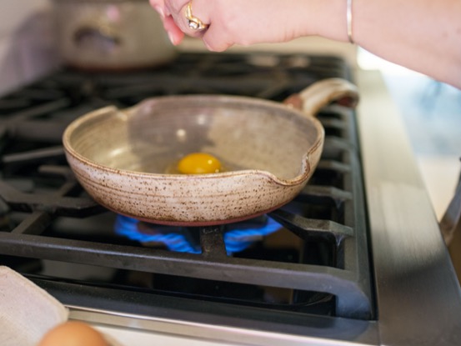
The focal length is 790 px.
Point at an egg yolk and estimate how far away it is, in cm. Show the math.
Location: (198, 164)
Endpoints: (178, 164), (220, 163)
Size in the image = √((220 - 178)² + (164 - 163)²) = 42 px
True size ≈ 3.5 cm
Distance = focal length · true size / size in the image = 790 · 3.5 / 42 = 65.8 cm
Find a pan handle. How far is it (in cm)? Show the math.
Location: (324, 96)
Endpoints: (284, 102), (357, 89)
Size in the image = √((357 - 284)² + (102 - 89)²) = 74 px
True size ≈ 7.0 cm
Distance = focal length · true size / size in the image = 790 · 7.0 / 74 = 74.7 cm
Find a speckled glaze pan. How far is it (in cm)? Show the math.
Location: (211, 128)
Endpoints: (73, 171), (356, 101)
Size in the image = √((356 - 73)² + (171 - 101)²) = 292 px
True size ≈ 25.8 cm
Distance = focal length · true size / size in the image = 790 · 25.8 / 292 = 69.8 cm
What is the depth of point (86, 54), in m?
0.978
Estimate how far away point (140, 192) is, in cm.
56.1
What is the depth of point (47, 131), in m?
0.791
